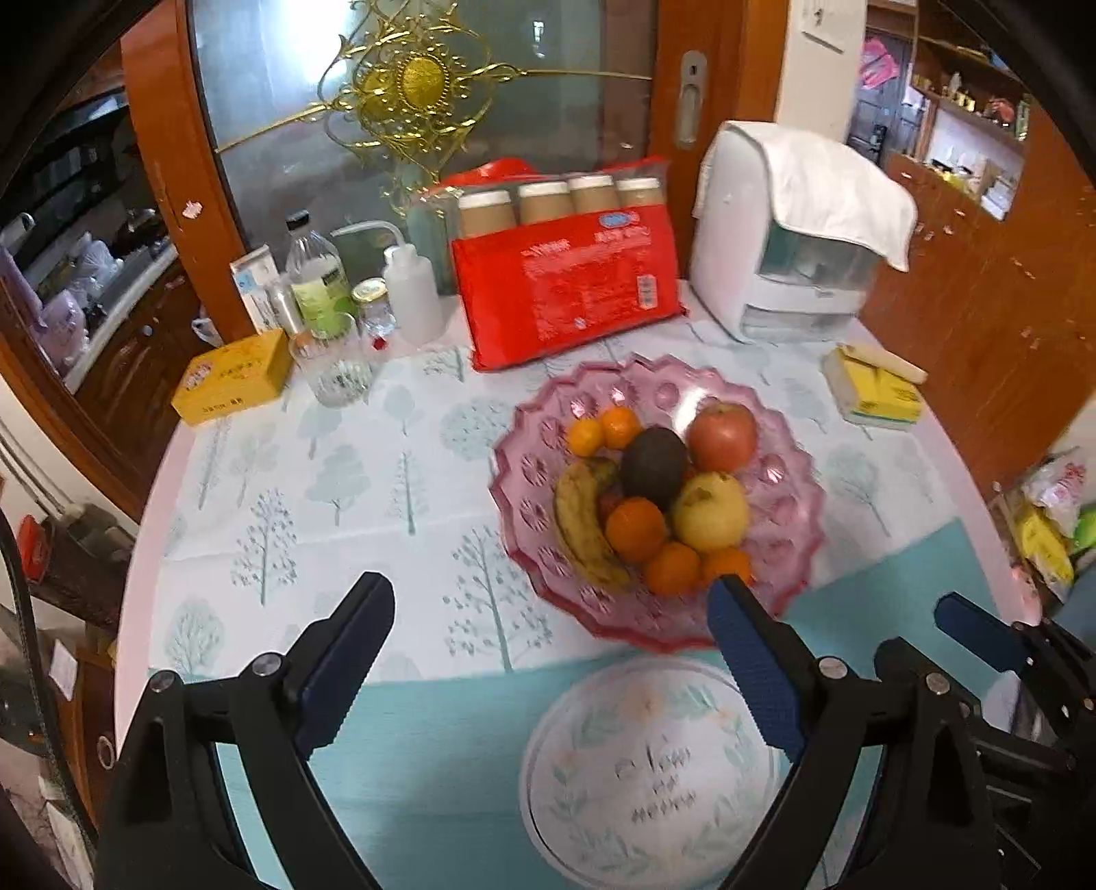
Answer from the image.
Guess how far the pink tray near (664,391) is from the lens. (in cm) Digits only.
40.4
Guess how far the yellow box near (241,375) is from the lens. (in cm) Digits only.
43.6
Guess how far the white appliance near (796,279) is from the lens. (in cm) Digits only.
42.4
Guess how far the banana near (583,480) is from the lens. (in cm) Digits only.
33.6
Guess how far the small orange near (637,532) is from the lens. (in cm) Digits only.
29.1
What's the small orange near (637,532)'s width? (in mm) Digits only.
44
